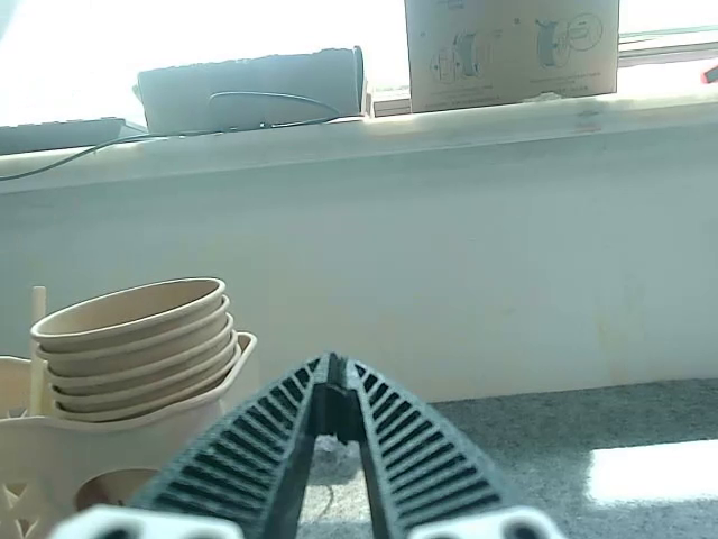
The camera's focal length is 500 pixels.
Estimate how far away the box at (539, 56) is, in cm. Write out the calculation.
True size: about 18.8 cm
Endpoints: (408, 56), (617, 56)
Size in pixels = 617 - 408 = 209 px
Distance = focal length * true size / size in pixels = 500 * 18.8 / 209 = 45.0 cm
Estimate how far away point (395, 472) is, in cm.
8.7
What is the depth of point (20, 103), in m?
0.806
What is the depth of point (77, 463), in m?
0.190
